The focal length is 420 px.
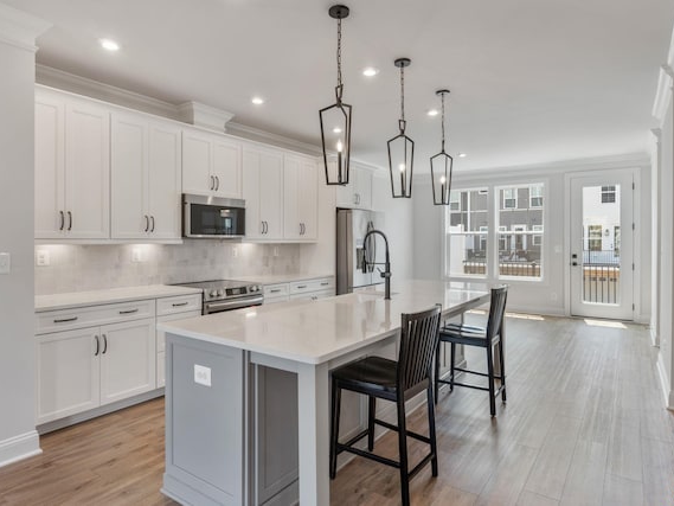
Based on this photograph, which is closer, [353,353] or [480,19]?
[353,353]

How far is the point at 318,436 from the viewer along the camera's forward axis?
5.44ft

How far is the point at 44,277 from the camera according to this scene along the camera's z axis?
327 cm

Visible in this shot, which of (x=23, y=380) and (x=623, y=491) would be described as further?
(x=23, y=380)

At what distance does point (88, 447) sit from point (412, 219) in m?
7.02

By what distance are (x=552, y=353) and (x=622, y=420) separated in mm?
1811

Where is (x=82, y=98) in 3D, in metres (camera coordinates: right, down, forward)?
(-1.92, -1.16, 3.15)

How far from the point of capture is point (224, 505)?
1.93 metres

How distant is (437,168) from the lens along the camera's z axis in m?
7.63

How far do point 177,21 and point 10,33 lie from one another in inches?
38.5

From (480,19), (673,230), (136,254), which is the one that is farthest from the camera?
(136,254)

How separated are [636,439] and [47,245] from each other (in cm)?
448

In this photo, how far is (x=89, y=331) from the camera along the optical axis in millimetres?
2999

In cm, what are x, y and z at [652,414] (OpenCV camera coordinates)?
(237, 121, 314)

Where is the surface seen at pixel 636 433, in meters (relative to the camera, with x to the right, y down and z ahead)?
(2.04, 1.22, 2.83)

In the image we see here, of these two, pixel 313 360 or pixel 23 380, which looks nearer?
pixel 313 360

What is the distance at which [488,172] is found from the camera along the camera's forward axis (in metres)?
7.74

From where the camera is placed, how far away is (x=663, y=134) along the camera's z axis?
12.9ft

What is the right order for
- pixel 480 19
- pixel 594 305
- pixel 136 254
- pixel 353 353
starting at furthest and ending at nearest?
pixel 594 305 > pixel 136 254 > pixel 480 19 > pixel 353 353

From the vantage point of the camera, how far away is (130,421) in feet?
10.1

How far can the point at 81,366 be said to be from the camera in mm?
2963

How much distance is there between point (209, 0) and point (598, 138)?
5184mm

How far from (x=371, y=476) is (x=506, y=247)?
20.7 ft
